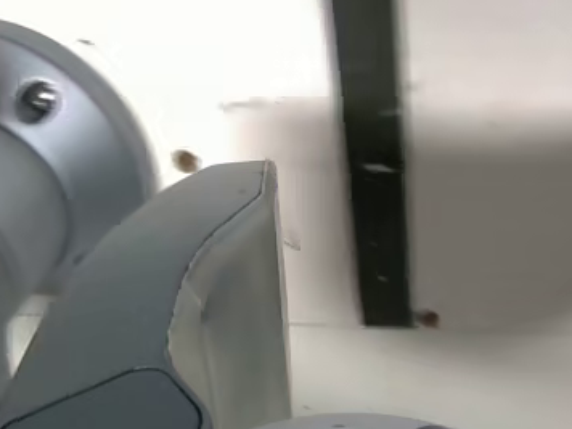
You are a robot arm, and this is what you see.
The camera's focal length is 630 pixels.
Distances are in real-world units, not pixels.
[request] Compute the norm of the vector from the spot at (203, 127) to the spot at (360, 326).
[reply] 0.097 metres
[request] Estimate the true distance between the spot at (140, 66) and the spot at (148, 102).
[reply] 0.012 metres
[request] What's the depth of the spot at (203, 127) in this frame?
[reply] 0.201 metres
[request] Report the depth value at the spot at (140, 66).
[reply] 0.193 metres
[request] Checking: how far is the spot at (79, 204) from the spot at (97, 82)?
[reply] 0.040 metres
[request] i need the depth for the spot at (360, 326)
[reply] 0.238 metres
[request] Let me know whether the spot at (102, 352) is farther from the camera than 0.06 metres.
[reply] yes
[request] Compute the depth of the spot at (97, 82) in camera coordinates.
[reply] 0.195 metres
